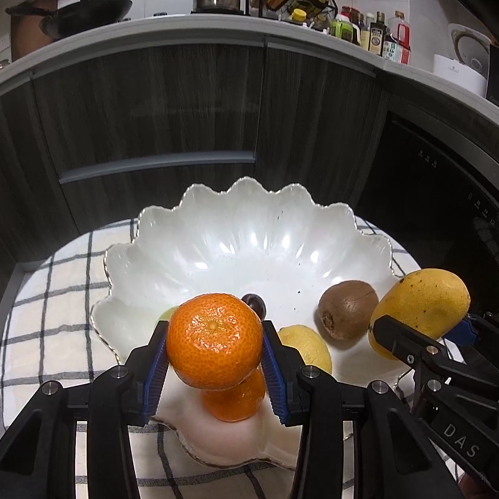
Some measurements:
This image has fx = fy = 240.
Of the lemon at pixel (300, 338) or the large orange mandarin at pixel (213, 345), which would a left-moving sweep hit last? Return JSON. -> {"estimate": "the large orange mandarin"}
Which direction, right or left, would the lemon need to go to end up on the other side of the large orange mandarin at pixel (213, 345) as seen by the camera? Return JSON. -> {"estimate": "left"}
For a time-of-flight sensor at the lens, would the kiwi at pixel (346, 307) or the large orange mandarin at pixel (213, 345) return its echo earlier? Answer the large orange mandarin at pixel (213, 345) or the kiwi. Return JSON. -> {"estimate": "the large orange mandarin"}
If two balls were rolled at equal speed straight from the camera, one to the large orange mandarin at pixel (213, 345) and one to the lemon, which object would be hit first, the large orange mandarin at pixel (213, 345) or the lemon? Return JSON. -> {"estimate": "the large orange mandarin"}
